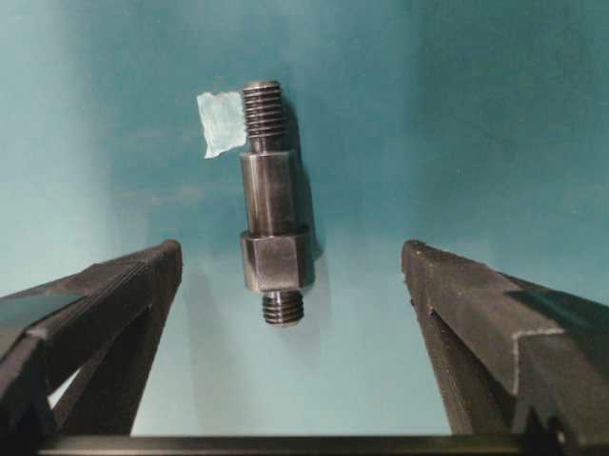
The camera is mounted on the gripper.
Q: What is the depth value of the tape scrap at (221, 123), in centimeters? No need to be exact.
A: 17 centimeters
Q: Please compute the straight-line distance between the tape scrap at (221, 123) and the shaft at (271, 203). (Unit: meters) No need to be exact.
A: 0.03 meters
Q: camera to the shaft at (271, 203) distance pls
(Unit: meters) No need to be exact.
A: 0.17 meters
